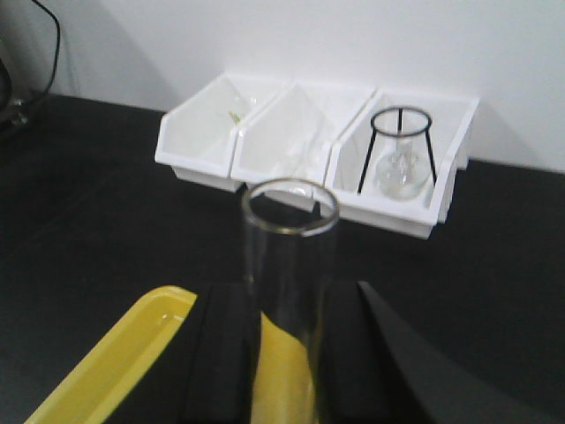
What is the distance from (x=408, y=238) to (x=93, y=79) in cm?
86.3

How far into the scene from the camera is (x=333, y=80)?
29.72 inches

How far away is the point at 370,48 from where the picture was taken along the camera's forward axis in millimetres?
686

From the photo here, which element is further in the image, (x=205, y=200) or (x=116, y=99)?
(x=116, y=99)

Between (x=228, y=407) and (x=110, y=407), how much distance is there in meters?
0.474

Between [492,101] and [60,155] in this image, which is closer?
[492,101]

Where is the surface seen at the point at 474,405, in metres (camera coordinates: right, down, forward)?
(0.029, 0.031, 0.066)

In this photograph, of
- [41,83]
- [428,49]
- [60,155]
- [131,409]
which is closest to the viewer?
[131,409]

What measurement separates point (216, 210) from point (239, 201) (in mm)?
40

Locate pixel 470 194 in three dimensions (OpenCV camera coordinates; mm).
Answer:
(278, -6, 648)

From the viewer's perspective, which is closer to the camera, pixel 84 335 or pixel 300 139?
pixel 84 335

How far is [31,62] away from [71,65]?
157 mm

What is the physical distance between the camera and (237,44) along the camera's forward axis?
0.804 metres

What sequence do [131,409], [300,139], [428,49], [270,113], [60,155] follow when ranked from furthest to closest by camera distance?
[60,155] → [300,139] → [270,113] → [428,49] → [131,409]

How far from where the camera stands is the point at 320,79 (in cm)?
76.6

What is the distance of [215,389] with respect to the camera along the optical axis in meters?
0.076

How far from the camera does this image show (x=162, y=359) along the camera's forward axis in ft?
0.277

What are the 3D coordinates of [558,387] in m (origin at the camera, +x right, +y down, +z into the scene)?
(0.265, 0.181, 0.421)

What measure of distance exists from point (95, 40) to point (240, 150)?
0.545 m

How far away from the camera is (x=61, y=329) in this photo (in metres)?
0.564

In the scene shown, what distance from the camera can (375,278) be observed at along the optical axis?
55.3cm

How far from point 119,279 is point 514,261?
520 millimetres

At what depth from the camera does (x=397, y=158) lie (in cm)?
63.5
